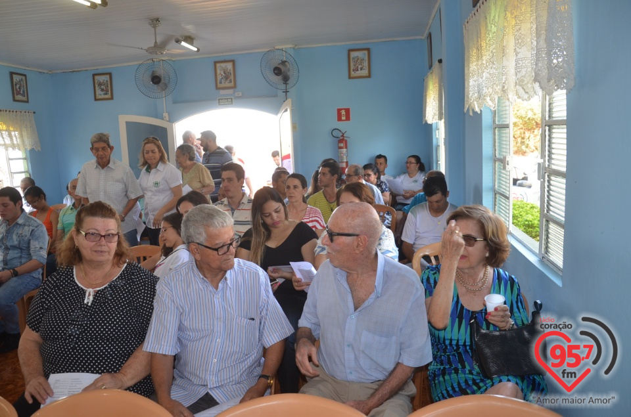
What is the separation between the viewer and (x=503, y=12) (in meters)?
2.68

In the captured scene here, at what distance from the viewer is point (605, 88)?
1.74m

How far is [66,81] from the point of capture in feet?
30.5

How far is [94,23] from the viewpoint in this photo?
242 inches

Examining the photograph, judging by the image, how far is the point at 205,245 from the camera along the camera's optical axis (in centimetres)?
200

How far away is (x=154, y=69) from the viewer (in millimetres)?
8344

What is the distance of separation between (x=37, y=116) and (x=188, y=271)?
340 inches

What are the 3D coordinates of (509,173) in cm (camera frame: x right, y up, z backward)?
(147, 27, -359)

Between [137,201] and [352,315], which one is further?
[137,201]

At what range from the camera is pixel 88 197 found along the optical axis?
4562mm

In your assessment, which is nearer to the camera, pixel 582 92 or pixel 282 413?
pixel 282 413

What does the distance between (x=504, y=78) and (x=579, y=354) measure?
1.56 metres

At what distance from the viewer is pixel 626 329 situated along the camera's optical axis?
1.64 meters

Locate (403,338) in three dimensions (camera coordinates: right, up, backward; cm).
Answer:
(34, -50, -184)

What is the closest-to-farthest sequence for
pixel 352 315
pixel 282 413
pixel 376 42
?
pixel 282 413 < pixel 352 315 < pixel 376 42

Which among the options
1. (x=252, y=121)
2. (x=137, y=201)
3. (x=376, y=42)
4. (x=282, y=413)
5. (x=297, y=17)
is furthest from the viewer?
(x=252, y=121)

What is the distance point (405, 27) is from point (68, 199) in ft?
18.7

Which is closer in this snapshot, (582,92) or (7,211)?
(582,92)

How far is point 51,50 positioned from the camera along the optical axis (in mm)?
7594

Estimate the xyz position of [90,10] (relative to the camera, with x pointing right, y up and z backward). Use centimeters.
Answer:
(-263, 231, -555)

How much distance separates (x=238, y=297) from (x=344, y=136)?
672 cm

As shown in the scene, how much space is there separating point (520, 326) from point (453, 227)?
454 millimetres

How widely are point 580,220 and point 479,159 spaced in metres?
2.18
